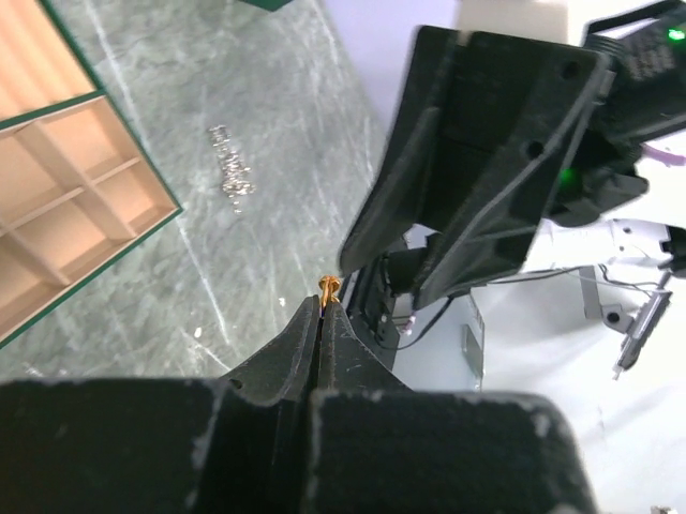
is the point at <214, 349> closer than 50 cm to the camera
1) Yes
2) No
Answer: 1)
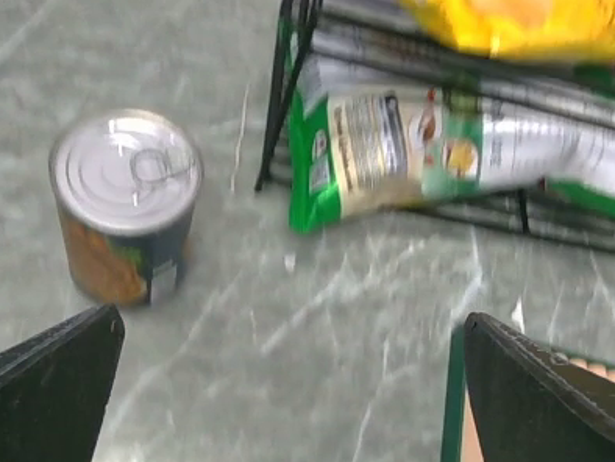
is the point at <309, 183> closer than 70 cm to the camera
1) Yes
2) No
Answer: 1)
